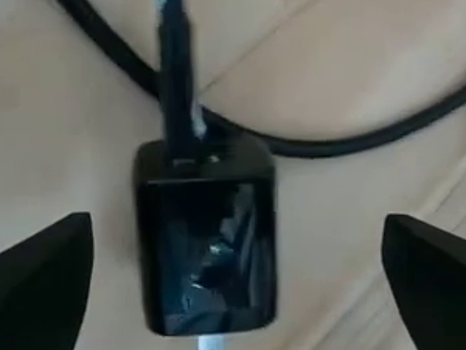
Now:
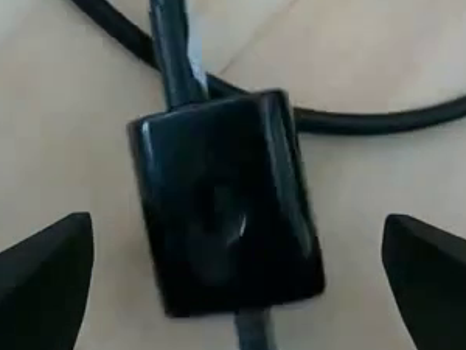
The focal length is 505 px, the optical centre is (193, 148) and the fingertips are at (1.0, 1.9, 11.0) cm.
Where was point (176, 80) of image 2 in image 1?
[176, 123]
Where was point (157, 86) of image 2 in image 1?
[150, 111]
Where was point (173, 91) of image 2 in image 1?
[172, 132]
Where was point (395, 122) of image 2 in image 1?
[336, 147]
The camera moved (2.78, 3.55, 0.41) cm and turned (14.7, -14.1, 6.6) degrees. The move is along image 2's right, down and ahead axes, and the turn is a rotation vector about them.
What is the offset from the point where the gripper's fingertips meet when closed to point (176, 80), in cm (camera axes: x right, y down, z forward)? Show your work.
In image 1: (176, 123)
Lens distortion: small
Without the rotation = (176, 123) rotated by (-14.7, 14.1, -6.6) degrees = (308, 250)
Disparity in y = 250 − 80 = 170 px
Pixels from centre = 250 − 148 = 102 px
Depth = (focal length × move down − pixels from centre × move ahead) / disparity = (505 × 3.55 − 102 × 0.41) / 170 = (1792.75 − 41.82) / 170 = 1750.93 / 170 = 10.3 cm
Right of the camera = (x − centre x) × depth / focal length = (176 − 193) × 10.3 / 505 = -0.3 cm
Down from the camera = (y − centre y) × depth / focal length = (80 − 148) × 10.3 / 505 = -1.4 cm
From the fingertips = (right, down, depth) − fingertips = (-0.3, -1.4, 10.3) − (1.0, 1.9, 11.0) = (-1.3, -3.3, -0.7) cm
Would the fingertips close on that exact spot? no
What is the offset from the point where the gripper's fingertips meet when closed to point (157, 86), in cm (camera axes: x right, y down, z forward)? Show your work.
In image 1: (150, 111)
Lens distortion: small
Without the rotation = (150, 111) rotated by (-14.7, 14.1, -6.6) degrees = (279, 240)
Disparity in y = 240 − 86 = 154 px
Pixels from centre = 240 − 148 = 92 px
Depth = (focal length × move down − pixels from centre × move ahead) / disparity = (505 × 3.55 − 92 × 0.41) / 154 = (1792.75 − 37.72) / 154 = 1755.03 / 154 = 11.4 cm
Right of the camera = (x − centre x) × depth / focal length = (157 − 193) × 11.4 / 505 = -0.8 cm
Down from the camera = (y − centre y) × depth / focal length = (86 − 148) × 11.4 / 505 = -1.4 cm
From the fingertips = (right, down, depth) − fingertips = (-0.8, -1.4, 11.4) − (1.0, 1.9, 11.0) = (-1.8, -3.3, 0.4) cm
Would the fingertips close on that exact spot? no
